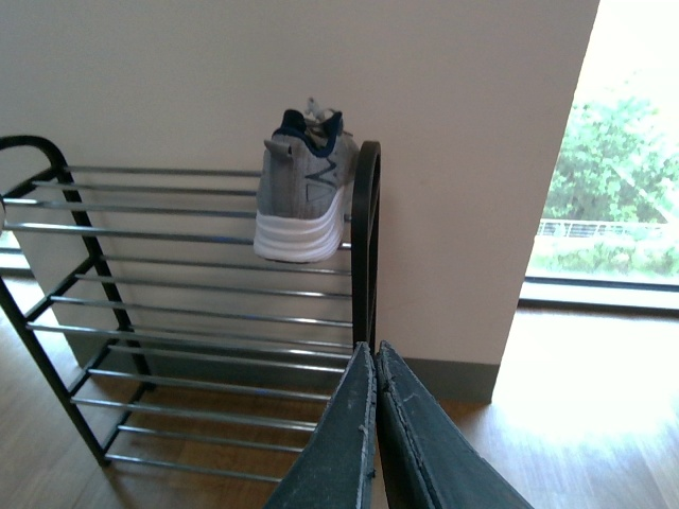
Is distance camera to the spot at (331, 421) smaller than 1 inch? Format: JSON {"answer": false}
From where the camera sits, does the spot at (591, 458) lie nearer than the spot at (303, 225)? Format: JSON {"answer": false}
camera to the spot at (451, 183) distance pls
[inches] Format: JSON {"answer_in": 23.3}
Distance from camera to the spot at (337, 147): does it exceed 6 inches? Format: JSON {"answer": true}
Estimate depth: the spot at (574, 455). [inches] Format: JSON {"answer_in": 30.6}
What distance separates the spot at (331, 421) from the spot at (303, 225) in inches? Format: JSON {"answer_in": 12.0}
